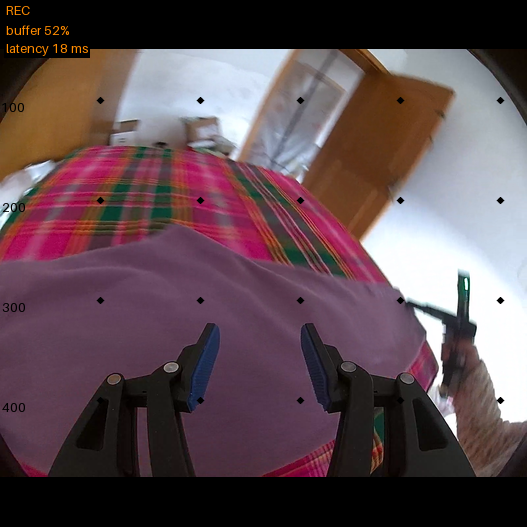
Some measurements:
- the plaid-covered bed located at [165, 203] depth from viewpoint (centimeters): 27
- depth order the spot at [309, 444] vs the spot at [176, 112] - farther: spot at [176, 112]
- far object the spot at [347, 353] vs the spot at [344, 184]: spot at [344, 184]
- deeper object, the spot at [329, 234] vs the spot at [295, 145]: spot at [295, 145]
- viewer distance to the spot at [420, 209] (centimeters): 111
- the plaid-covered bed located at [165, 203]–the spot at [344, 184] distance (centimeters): 160
